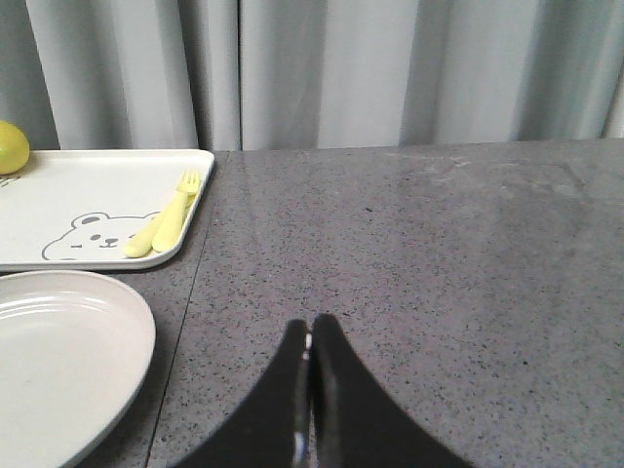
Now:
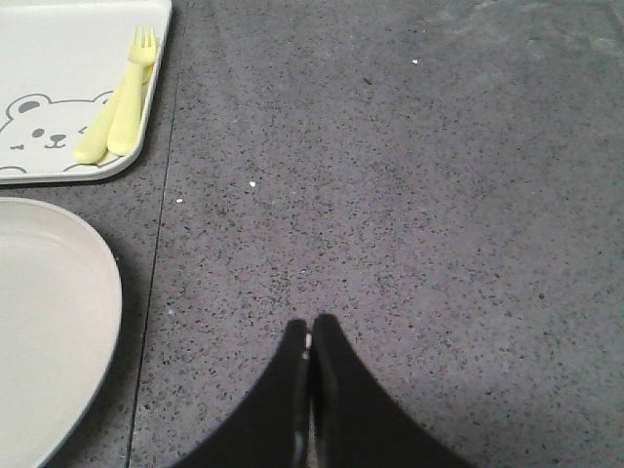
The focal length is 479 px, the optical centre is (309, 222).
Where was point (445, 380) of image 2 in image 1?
[439, 426]
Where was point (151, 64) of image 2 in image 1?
[194, 194]
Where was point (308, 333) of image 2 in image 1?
on the gripper
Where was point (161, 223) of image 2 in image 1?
[190, 301]
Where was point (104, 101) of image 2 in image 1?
[152, 218]
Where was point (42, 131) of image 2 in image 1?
[99, 236]
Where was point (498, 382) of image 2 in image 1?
[489, 429]
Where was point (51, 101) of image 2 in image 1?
[109, 217]
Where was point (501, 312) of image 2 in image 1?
[489, 374]
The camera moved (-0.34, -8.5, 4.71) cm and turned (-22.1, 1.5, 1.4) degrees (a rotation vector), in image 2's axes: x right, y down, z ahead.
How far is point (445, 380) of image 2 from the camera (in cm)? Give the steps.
Match in image 1: (439, 426)
Lens distortion: small
Without the rotation = (439, 426) rotated by (22.1, -1.5, -1.4) degrees = (418, 227)
Parallax in y = 227 - 380 = -153 px
Pixels from centre = 227 - 222 = 5 px
Depth = (focal length * move down - pixels from centre * move ahead) / parallax = (479 * (-8.5) - 5 * 4.71) / (-153) = (-4071.5 - 23.55) / (-153) = -4095.05 / (-153) = 26.8 cm
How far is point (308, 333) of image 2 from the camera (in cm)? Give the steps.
Match in image 1: it moves with the camera, so can't triangulate
Estimated depth: about 10.6 cm
